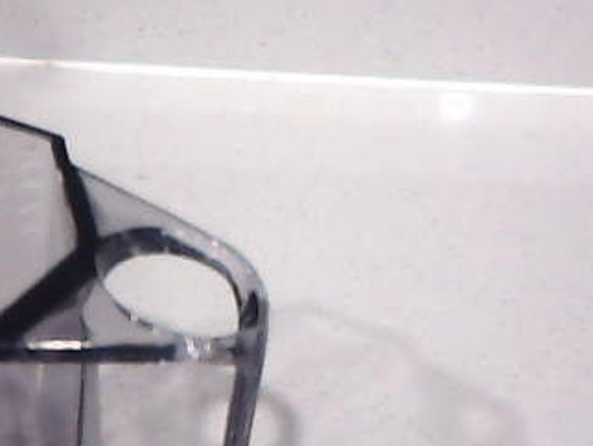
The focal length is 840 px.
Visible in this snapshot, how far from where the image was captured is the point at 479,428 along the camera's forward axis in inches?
8.95

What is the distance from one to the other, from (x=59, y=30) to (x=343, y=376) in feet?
0.701

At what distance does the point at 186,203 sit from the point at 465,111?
0.138 m

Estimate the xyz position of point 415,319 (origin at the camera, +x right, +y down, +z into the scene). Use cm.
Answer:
(3.7, 3.0, 26.0)

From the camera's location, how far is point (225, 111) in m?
0.353

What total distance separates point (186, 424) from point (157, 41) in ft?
0.659

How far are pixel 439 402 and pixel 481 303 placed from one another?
0.047 meters

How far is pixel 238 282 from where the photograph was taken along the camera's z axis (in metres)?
0.264

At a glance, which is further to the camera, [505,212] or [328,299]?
[505,212]

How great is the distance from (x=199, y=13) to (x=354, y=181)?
0.107 metres

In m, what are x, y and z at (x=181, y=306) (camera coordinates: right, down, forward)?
(-0.035, 0.026, 0.256)

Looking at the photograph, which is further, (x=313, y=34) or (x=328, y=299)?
(x=313, y=34)

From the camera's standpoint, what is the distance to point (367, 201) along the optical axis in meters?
0.309

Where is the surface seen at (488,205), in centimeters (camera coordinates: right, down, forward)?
(7.2, -0.7, 31.2)

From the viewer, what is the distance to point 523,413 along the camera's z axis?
0.232 meters

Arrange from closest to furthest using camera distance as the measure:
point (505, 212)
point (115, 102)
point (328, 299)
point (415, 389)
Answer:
point (415, 389)
point (328, 299)
point (505, 212)
point (115, 102)

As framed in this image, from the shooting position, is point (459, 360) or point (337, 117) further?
point (337, 117)

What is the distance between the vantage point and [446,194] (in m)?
0.315

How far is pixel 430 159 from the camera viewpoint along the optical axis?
334 millimetres

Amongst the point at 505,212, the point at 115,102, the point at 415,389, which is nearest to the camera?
the point at 415,389

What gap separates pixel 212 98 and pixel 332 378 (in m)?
0.164

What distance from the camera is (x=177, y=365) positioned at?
0.238m

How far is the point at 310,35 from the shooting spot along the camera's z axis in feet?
1.207
